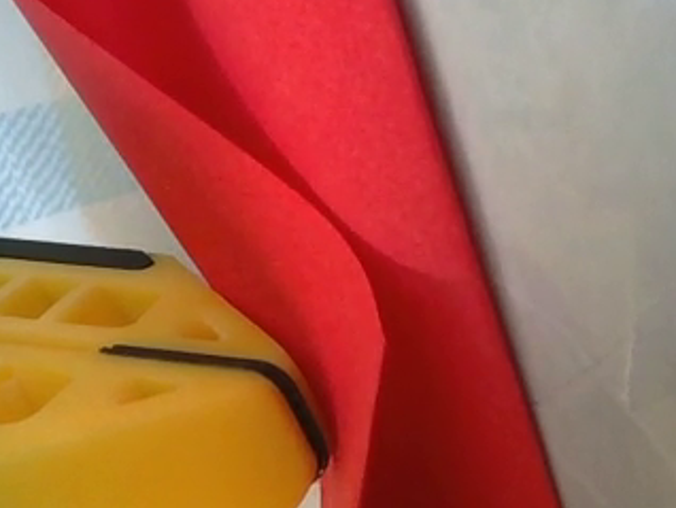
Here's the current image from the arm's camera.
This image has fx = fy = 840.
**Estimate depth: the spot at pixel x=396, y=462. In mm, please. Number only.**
81

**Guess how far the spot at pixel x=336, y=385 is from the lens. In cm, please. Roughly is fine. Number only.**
9

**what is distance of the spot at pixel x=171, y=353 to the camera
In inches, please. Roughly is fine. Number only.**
4

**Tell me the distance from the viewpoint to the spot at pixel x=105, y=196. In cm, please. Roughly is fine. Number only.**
19

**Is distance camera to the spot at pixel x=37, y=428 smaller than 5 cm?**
No.

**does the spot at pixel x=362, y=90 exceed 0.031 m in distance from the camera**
Yes.

